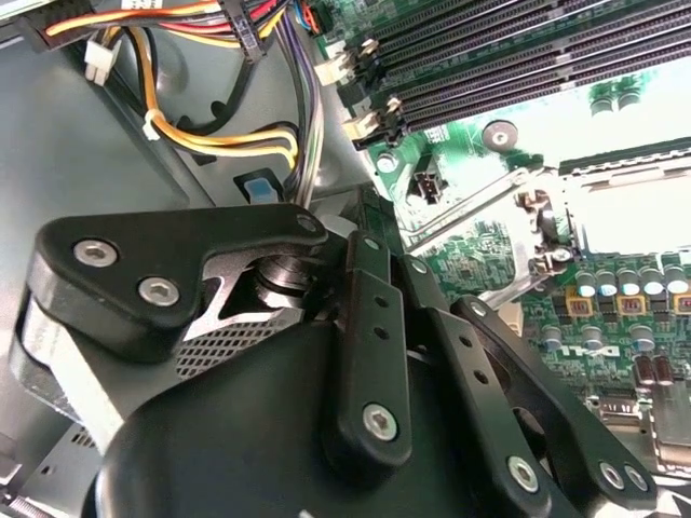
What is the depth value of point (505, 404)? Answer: approximately 8.2cm
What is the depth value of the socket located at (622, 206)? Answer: approximately 14.0cm
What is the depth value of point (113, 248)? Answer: approximately 7.5cm
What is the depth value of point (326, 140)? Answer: approximately 18.4cm
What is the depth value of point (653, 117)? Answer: approximately 12.6cm
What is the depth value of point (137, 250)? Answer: approximately 7.8cm
